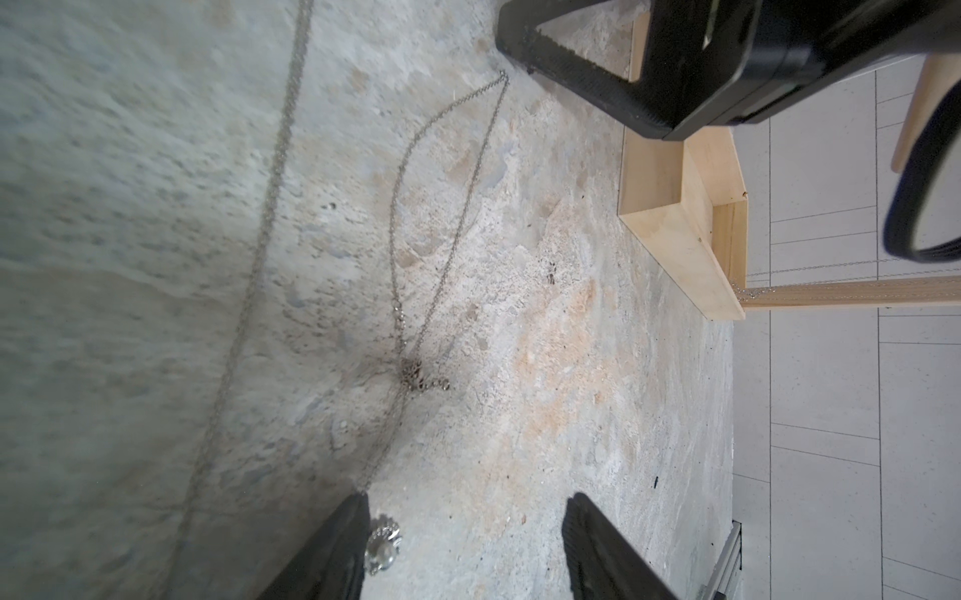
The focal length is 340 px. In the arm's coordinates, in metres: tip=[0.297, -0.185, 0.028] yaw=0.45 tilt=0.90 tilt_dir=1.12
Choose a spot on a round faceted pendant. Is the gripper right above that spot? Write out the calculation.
Round faceted pendant: at (381, 542)
Going straight down, the gripper lands at: (415, 478)
Gap right in the image ≈ -0.012 m
Gap up in the image ≈ -0.014 m
Image right, in the arm's axes = (cos(yaw), sin(yaw)) = (cos(0.45), sin(0.45)) = (0.900, 0.435)
Image up, in the arm's axes = (-sin(yaw), cos(yaw)) = (-0.435, 0.900)
Move = gap right × image right + gap up × image up = -0.012 × (0.900, 0.435) + (-0.014) × (-0.435, 0.900) = (-0.005, -0.018) m
New position = tip + move = (0.297, -0.185) + (-0.005, -0.018) = (0.292, -0.203) m
Distance to move = √((-0.005)² + (-0.018)²) = 0.019 m
Lined up (within 0.02 m)? 0.019 < 0.02, so yes
